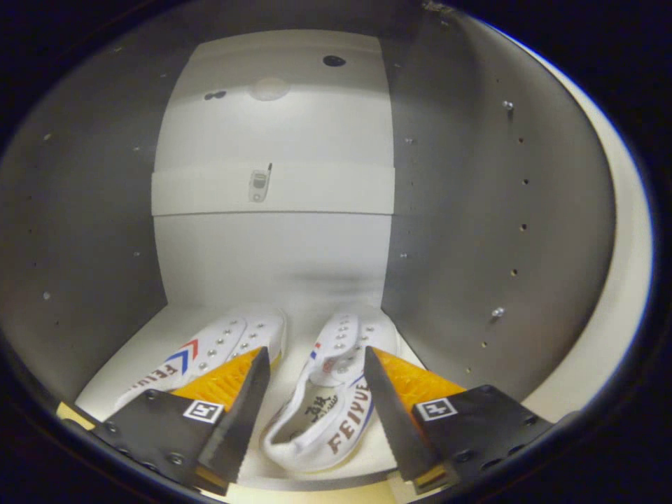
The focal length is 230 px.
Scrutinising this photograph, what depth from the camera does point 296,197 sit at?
282mm

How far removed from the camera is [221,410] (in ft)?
0.192

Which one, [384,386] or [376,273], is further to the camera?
[376,273]

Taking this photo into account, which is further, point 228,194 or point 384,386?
point 228,194

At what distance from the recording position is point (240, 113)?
0.784 feet

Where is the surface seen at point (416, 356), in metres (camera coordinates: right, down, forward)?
(0.083, 0.119, 0.198)

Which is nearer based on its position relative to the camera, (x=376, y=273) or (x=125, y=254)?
(x=125, y=254)

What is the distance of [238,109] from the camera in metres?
0.236

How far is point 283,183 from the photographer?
275 millimetres

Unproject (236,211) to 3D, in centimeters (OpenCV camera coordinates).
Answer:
(-12.8, -6.2, 27.4)

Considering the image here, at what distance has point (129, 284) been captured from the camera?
0.200 m

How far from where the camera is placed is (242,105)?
0.772ft

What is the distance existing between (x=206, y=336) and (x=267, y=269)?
5.52 inches

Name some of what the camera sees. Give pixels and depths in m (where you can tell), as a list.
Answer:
- shoe cabinet (276, 252): 0.297 m
- pale back panel (276, 126): 0.253 m
- small metal fitting (258, 185): 0.271 m
- horizontal rail (197, 192): 0.258 m
- bottom board (297, 363)

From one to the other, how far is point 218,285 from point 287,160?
0.220 metres

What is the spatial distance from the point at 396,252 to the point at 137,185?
36.0cm

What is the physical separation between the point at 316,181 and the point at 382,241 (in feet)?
0.416

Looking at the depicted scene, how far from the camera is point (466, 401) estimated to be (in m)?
0.060
